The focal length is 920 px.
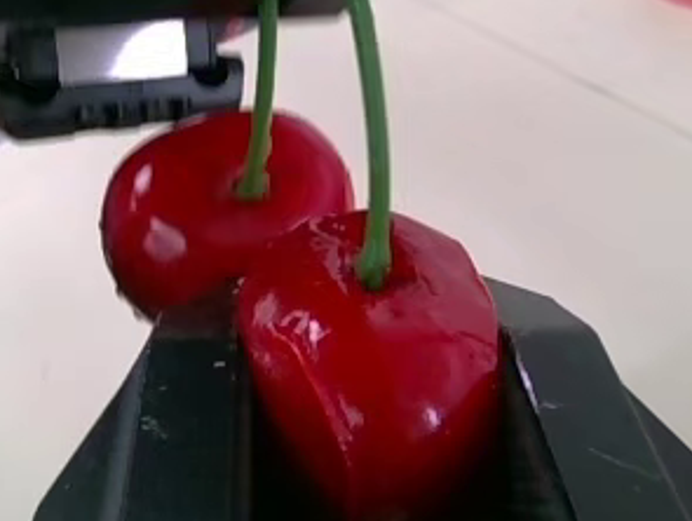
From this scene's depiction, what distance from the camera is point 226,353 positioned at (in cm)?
7.0

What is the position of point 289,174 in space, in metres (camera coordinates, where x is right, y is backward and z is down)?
(-0.006, -0.098, -0.009)

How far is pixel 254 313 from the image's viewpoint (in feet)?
0.244

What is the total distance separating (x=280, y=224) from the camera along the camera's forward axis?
0.096 m

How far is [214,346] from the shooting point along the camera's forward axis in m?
0.071

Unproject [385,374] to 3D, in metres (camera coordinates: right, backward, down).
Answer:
(0.003, -0.069, 0.008)

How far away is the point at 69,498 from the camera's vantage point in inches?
2.40

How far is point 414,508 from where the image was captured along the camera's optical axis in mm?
70

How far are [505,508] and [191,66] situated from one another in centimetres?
7.0

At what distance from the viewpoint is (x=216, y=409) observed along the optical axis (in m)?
0.065

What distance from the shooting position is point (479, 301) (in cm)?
7.7

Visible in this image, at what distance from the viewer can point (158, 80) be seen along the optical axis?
115 mm

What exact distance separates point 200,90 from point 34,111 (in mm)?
22

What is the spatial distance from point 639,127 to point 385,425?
0.424 metres

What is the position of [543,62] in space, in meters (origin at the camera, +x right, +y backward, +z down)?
(0.113, -0.539, -0.115)
